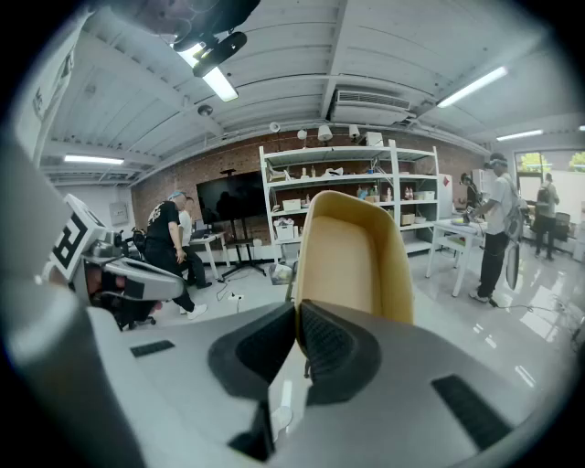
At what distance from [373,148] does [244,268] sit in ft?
10.06

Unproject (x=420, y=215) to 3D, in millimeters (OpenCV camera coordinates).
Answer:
(2619, -355, 2310)

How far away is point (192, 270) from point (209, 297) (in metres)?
0.69

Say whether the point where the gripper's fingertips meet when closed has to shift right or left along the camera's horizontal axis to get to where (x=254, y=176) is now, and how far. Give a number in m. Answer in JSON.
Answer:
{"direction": "left", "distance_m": 0.651}

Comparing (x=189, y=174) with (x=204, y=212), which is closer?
(x=204, y=212)

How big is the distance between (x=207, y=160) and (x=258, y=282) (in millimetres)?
2664

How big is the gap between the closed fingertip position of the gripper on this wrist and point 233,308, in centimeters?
183.5

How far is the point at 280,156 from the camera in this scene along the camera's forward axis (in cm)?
184.3

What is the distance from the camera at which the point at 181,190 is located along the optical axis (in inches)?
100.38

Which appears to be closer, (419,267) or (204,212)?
(419,267)

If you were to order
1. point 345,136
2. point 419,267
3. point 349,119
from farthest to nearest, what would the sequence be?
point 345,136 → point 349,119 → point 419,267

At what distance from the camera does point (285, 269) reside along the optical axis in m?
2.01

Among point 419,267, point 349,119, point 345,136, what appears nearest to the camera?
point 419,267

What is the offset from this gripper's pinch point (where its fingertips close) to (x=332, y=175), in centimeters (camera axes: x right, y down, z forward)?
(52.8, -89.0, 179.1)

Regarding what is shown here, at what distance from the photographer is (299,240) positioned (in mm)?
2051

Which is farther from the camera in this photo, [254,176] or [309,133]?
[309,133]

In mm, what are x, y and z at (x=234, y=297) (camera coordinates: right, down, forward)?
(-861, 908, 1705)

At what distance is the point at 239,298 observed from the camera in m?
1.70

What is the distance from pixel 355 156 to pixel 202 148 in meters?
3.01

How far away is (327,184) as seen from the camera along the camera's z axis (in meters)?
2.38

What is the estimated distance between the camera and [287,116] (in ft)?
7.34

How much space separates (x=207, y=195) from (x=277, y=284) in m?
1.86

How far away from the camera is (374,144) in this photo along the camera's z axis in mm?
1755

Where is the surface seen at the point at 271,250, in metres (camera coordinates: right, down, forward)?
(-0.505, 0.385, 2.760)

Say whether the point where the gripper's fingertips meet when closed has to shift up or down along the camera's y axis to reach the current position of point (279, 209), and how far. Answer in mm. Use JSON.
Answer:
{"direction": "up", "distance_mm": 381}

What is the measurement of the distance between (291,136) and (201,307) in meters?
3.13

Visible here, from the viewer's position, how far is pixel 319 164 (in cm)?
235.0
